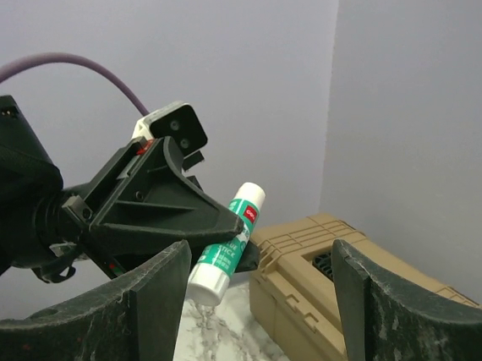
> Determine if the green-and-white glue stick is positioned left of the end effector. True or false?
true
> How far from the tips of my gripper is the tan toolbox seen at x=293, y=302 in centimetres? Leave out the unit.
41
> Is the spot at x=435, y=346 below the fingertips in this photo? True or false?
true
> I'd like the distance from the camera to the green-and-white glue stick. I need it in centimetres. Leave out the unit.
15
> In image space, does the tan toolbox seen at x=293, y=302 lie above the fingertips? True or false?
false
